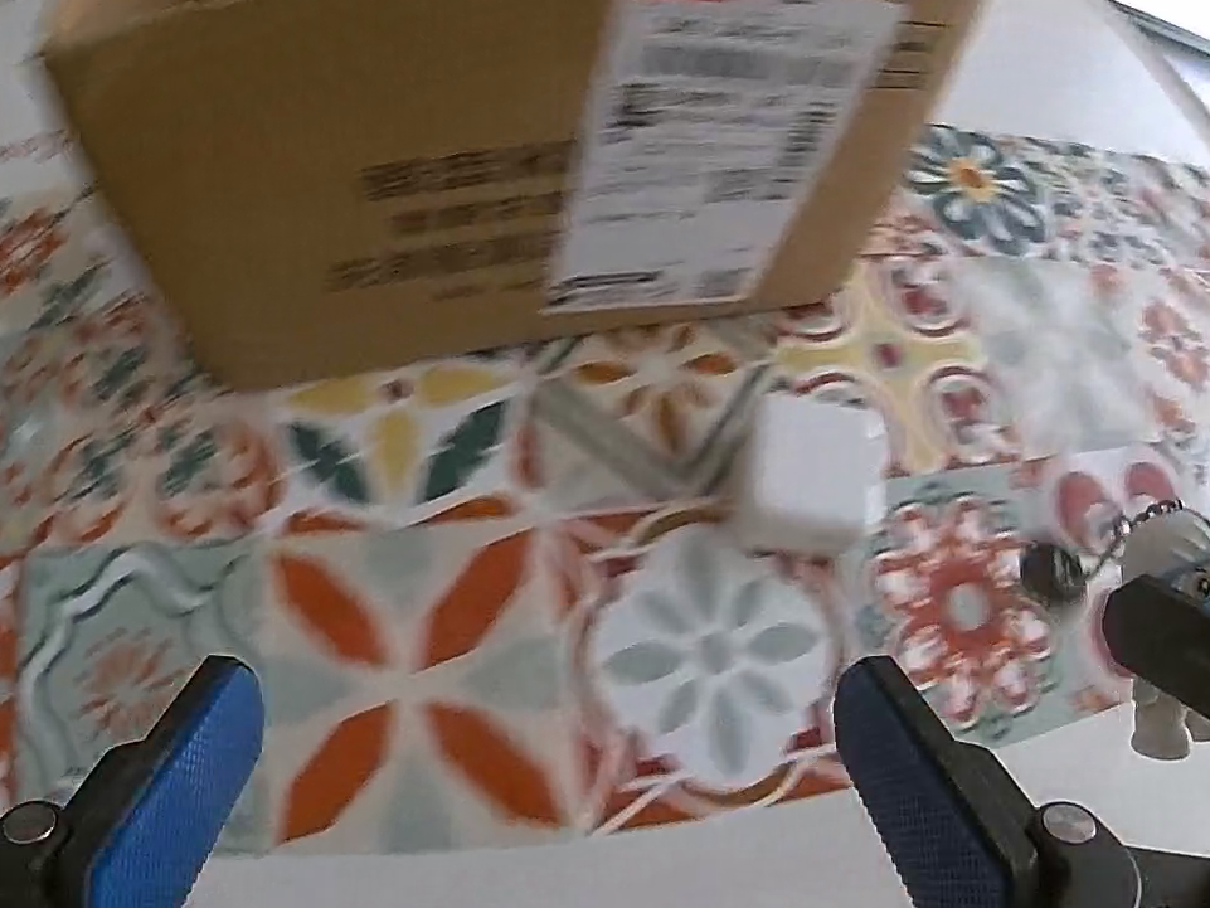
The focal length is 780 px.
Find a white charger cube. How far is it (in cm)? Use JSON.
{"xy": [811, 459], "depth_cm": 22.2}
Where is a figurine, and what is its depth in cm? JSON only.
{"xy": [1175, 544], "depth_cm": 11.5}
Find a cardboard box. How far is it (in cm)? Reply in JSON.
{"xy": [399, 78], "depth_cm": 15.4}
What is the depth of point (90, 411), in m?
0.256
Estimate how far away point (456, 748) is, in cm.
21.0
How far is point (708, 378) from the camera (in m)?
0.268
